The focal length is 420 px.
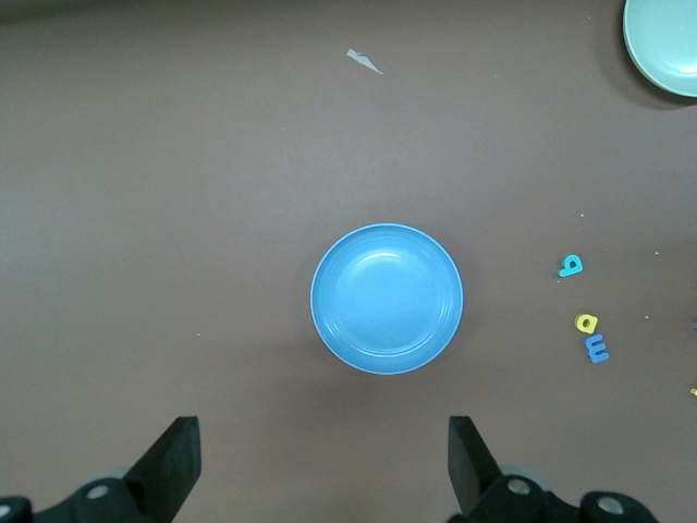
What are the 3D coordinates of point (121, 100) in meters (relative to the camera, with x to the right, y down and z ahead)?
(-0.309, -0.222, 0.560)

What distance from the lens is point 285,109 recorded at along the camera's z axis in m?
0.556

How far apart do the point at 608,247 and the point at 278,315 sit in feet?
1.486

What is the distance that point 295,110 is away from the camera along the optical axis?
55.6 cm

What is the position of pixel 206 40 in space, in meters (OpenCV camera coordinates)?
(-0.192, -0.297, 0.552)

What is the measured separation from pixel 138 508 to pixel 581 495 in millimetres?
661

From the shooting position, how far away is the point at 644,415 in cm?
57.6

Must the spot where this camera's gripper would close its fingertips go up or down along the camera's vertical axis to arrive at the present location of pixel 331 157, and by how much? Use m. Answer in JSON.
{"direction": "up", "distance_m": 0.207}

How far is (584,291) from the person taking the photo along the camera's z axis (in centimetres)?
56.5

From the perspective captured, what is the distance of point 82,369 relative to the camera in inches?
23.19

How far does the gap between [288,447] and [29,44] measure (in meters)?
0.645

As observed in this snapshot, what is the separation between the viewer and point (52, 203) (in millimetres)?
572

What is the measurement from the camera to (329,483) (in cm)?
59.2

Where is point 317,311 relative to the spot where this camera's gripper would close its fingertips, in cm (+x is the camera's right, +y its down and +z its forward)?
(-3.5, -0.4, 39.1)

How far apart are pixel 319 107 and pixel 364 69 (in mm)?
76

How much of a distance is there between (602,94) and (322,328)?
47.7 cm

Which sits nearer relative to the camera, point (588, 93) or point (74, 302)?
point (588, 93)

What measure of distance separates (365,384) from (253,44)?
1.571ft

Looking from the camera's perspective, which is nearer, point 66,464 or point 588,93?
point 588,93

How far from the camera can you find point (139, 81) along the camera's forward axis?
55.8cm

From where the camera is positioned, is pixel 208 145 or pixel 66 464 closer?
pixel 208 145

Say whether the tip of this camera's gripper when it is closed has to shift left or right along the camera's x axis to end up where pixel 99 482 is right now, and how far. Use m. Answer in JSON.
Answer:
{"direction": "left", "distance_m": 0.053}

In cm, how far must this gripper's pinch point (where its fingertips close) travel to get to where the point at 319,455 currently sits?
47.3

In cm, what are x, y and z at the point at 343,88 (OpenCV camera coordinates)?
(-1.1, -23.3, 55.3)

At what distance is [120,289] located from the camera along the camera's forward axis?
0.579 metres
